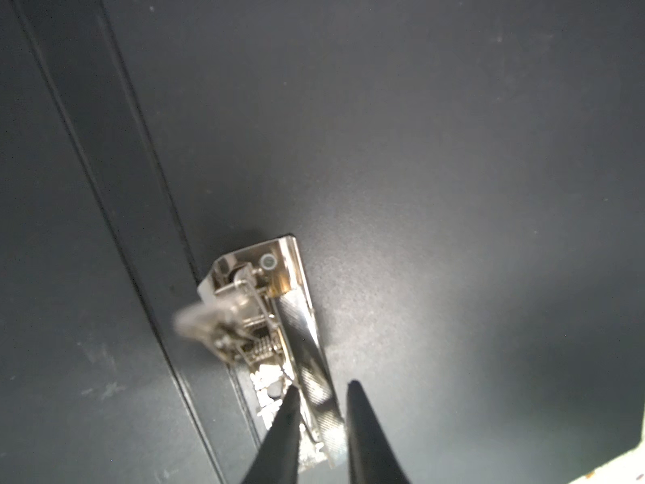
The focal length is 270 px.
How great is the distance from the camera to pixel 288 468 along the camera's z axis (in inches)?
2.46

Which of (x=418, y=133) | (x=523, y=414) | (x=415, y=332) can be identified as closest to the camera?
(x=418, y=133)

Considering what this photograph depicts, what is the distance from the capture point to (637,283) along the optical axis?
0.15 m

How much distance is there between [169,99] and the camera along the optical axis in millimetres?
80

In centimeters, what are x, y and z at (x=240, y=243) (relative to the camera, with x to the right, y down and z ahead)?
(-2.9, 0.0, 9.5)

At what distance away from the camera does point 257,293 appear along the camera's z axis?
0.297 feet

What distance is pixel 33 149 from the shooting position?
0.246 ft

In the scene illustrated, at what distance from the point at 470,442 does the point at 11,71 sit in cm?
23.2

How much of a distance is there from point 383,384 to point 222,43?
13.9 cm

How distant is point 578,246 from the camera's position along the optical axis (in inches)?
5.25

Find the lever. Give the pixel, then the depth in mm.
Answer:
[195, 321], 96 mm

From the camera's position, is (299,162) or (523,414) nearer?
(299,162)

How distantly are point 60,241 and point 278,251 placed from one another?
0.07 metres

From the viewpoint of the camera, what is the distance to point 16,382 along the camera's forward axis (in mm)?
88

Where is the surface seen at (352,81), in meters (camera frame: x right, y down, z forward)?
(0.010, -0.051, 0.093)

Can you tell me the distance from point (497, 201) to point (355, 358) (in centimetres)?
8.9

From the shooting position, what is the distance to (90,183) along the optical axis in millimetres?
80

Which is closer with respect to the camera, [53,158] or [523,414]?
[53,158]
